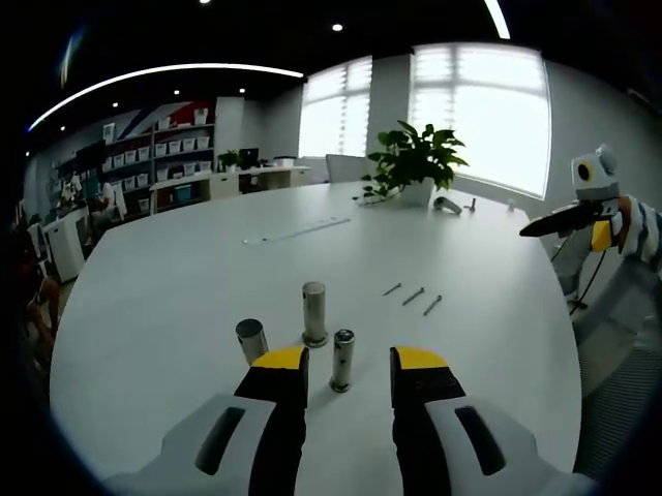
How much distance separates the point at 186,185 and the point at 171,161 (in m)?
0.739

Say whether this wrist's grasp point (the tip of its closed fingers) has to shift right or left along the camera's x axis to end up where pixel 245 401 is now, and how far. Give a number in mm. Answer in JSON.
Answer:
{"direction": "left", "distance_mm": 38}

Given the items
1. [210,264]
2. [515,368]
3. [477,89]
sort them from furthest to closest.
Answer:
[477,89]
[210,264]
[515,368]

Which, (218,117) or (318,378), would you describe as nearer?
(318,378)

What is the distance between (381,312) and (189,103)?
597.0 centimetres

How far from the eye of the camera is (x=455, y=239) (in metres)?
0.516

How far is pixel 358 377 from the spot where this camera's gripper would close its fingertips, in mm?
72

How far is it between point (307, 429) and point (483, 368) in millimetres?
175

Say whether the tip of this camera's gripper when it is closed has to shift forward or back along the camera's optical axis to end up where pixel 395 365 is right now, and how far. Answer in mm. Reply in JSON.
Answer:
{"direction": "back", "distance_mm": 27}

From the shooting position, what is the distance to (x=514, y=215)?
1057mm

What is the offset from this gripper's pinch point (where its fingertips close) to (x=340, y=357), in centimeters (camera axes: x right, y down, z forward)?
(-0.7, 1.1, 1.9)

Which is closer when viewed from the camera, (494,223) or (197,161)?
(494,223)

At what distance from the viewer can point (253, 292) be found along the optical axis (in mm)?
267

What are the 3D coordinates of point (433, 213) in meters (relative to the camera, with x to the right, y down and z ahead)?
(0.335, -0.149, 0.776)

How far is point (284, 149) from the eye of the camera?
4367mm

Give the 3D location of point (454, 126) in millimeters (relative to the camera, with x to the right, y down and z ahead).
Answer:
(1246, -1447, 1978)

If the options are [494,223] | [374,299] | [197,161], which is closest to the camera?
[374,299]

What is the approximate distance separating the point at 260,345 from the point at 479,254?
1.571 ft

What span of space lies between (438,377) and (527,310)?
30.2 cm

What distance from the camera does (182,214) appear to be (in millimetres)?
603

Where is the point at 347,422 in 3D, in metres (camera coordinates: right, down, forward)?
(0.001, 0.126, 0.127)

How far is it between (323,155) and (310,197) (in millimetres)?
3200

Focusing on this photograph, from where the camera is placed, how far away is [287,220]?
0.558 metres

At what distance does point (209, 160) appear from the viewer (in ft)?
13.005

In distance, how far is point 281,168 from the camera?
301.7 cm

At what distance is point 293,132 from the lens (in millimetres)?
4042

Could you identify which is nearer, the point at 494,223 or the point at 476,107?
the point at 494,223
